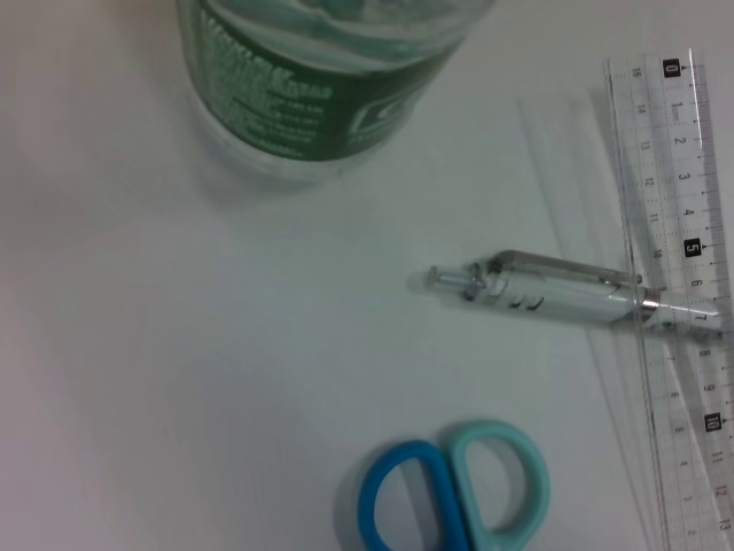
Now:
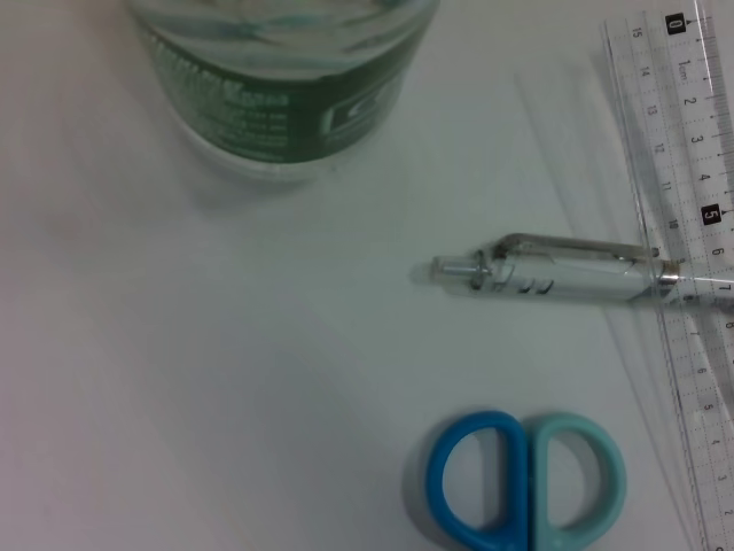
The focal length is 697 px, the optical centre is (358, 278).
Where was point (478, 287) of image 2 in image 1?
[472, 299]
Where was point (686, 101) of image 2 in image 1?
[676, 140]
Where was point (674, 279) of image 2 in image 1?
[655, 306]
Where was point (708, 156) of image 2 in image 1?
[693, 193]
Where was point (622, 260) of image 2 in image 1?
[607, 284]
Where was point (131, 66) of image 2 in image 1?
[151, 53]
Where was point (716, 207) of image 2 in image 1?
[697, 241]
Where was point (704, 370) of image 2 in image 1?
[677, 394]
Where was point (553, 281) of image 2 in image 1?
[543, 299]
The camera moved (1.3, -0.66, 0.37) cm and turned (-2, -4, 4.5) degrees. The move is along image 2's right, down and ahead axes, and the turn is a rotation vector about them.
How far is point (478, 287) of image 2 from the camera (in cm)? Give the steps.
Same point in image 1: (472, 299)
Lens distortion: small
Corrected for the turn = (472, 299) rotated by (2, 4, -4.5) degrees = (523, 264)
Parallax in x = 523 − 478 = 45 px
Pixels from centre = 523 − 358 = 165 px
Depth = (focal length × move right − pixels from centre × move ahead) / parallax = (697 × 1.3 − 165 × 0.37) / 45 = (906.1 − 61.05) / 45 = 845.05 / 45 = 18.8 cm
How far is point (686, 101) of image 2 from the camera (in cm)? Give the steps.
Same point in image 1: (676, 140)
Lens distortion: small
Corrected for the turn = (676, 140) rotated by (2, 4, -4.5) degrees = (726, 82)
Parallax in x = 726 − 686 = 40 px
Pixels from centre = 726 − 358 = 368 px
Depth = (focal length × move right − pixels from centre × move ahead) / parallax = (697 × 1.3 − 368 × 0.37) / 40 = (906.1 − 136.16) / 40 = 769.94 / 40 = 19.2 cm
